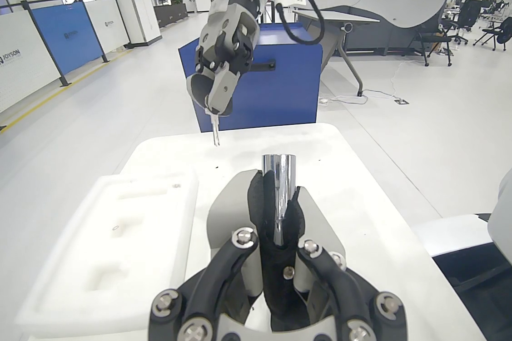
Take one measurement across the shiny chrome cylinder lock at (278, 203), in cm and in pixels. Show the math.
True size: about 4.9 cm
Endpoints: (278, 154), (278, 245)
Size in the image = 245 - 154 = 91 px
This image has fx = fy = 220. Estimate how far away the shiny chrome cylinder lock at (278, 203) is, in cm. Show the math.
Distance = focal length * true size / size in the image = 220 * 4.9 / 91 = 11.8 cm
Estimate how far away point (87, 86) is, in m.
3.073
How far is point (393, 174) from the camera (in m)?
1.483
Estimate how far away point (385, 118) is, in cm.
207.4
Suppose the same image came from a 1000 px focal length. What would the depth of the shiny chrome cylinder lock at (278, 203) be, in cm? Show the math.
Distance = focal length * true size / size in the image = 1000 * 4.9 / 91 = 53.8 cm
